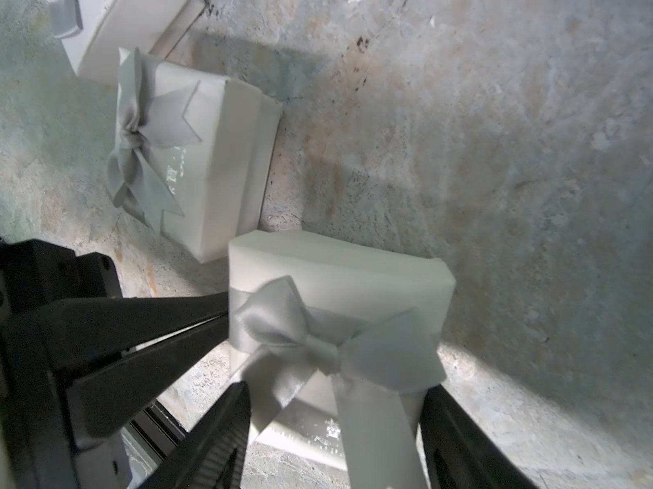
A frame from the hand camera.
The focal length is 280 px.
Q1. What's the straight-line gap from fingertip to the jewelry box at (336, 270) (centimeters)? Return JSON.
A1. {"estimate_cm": 4.2}

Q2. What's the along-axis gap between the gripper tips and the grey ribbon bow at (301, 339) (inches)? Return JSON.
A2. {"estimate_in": 0.2}

